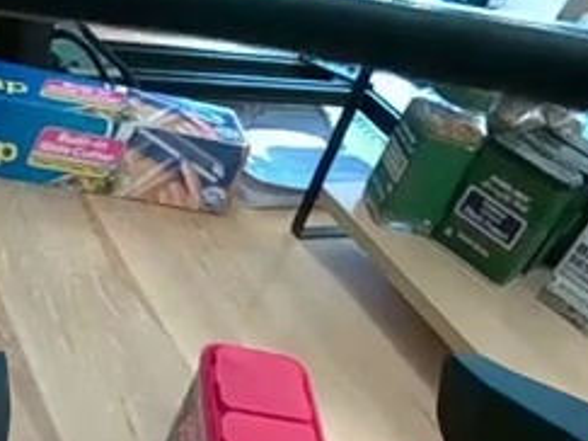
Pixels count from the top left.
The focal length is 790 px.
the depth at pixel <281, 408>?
roughly 30.8cm
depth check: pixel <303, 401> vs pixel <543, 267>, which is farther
pixel <543, 267>
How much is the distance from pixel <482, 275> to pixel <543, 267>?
roughly 4.6cm
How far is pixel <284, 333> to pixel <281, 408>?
roughly 17.5cm
